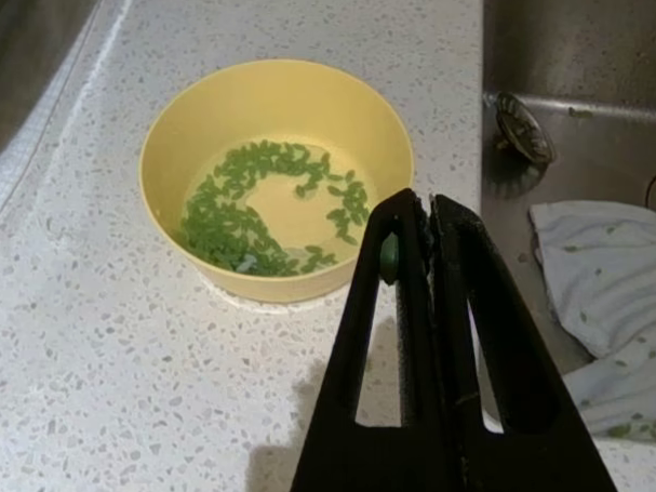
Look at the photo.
The depth at the bowl at pixel (276, 106) is 32 cm.
The camera is separated from the spot at pixel (22, 454) by 28 cm.
The range from the camera to the spot at pixel (120, 371) is 29 cm.
Relative to the camera, the spot at pixel (643, 153) sits at a depth of 58 cm.
The actual distance between the bowl at pixel (276, 106) and the spot at pixel (121, 293) is close to 11 cm.
The z-distance from the camera to the spot at pixel (446, 164) is 34 cm.
